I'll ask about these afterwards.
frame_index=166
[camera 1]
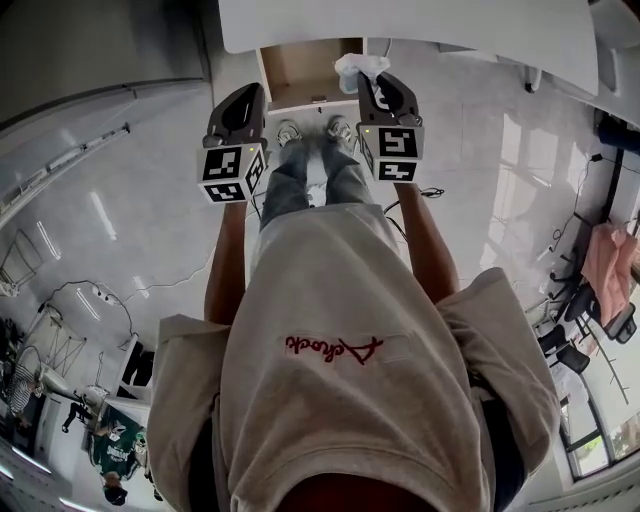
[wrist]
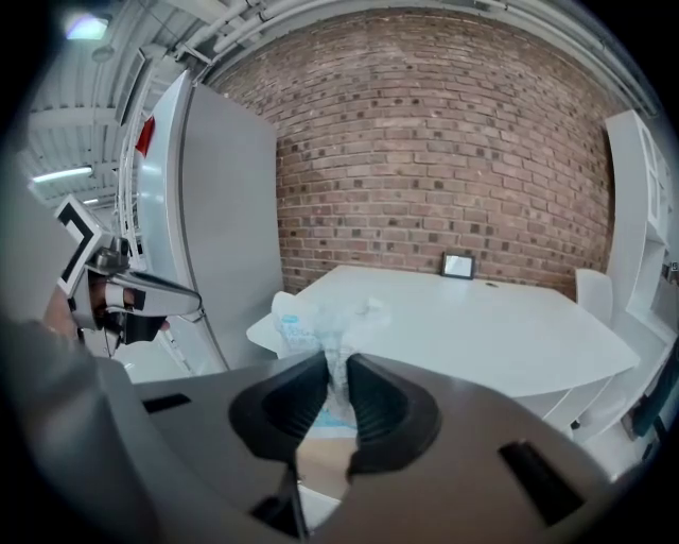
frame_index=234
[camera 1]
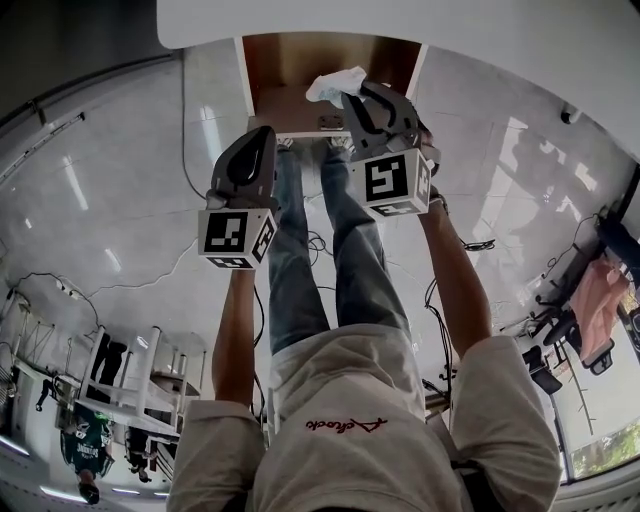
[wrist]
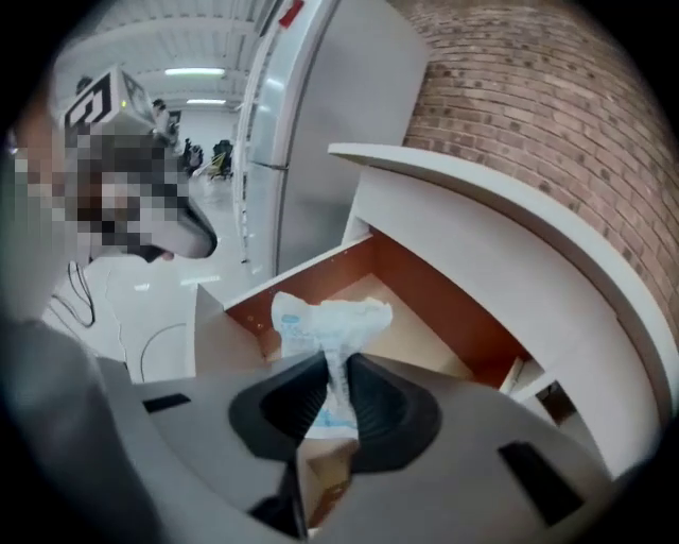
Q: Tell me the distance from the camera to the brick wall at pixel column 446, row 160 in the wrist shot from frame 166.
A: ~55.1 cm
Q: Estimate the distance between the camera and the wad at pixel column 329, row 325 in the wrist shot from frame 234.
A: ~10.8 cm
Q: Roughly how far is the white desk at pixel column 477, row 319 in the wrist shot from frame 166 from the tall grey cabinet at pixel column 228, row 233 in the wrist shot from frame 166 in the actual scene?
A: ~89.9 cm
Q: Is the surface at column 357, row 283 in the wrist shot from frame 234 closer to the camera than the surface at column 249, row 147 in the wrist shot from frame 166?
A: yes
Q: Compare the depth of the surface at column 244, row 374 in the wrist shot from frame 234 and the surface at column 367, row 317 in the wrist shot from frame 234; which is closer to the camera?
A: the surface at column 244, row 374 in the wrist shot from frame 234
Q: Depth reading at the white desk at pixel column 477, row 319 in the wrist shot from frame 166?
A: ~36.8 cm
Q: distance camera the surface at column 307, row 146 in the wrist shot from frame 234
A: ~41.0 cm
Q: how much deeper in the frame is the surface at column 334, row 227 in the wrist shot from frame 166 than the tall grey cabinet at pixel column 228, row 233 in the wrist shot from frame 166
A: ~27.0 cm
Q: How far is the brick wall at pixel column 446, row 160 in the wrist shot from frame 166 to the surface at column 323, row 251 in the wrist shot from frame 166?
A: ~75.6 cm
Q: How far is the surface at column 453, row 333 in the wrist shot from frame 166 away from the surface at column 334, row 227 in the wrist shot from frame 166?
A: ~68.9 cm
